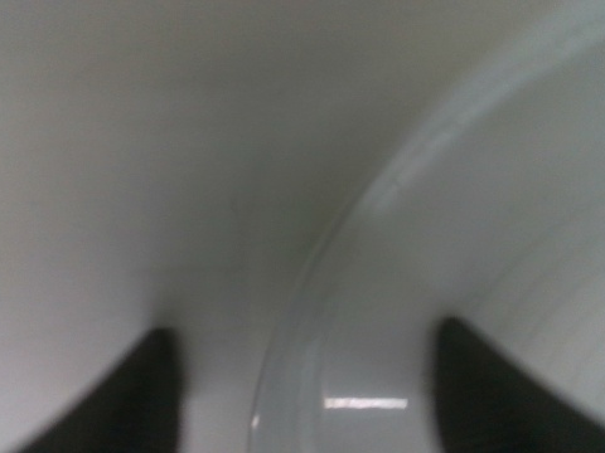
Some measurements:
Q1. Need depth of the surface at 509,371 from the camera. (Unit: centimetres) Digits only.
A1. 9.5

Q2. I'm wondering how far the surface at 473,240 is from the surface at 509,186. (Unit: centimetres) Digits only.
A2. 1.2

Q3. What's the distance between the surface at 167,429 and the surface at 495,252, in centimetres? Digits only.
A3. 7.1

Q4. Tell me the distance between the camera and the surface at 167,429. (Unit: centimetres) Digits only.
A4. 10.7

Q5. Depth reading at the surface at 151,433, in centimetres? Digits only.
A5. 9.8

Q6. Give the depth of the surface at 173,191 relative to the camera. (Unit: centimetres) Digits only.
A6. 9.7

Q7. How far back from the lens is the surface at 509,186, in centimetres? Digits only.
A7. 10.8

